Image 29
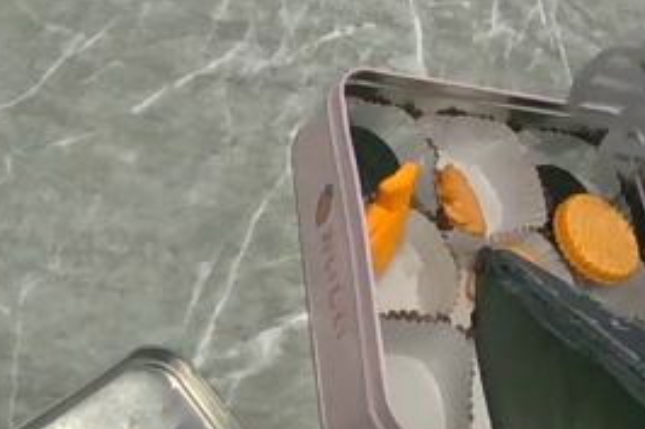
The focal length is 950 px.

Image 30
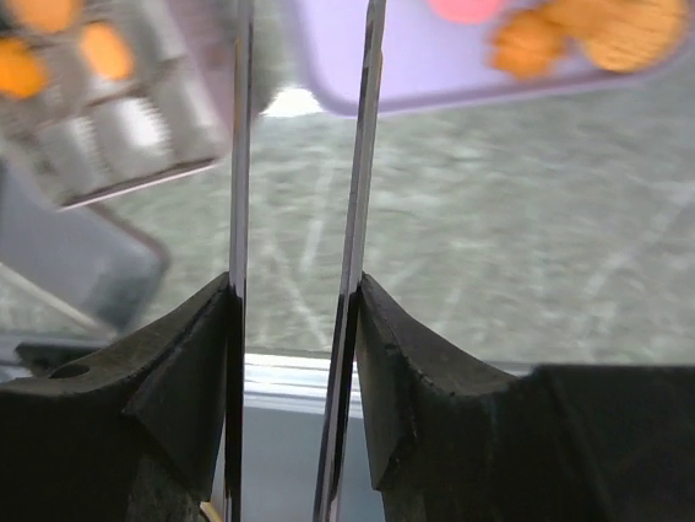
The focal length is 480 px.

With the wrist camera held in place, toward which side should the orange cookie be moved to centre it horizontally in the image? left
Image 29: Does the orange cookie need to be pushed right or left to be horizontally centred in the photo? left
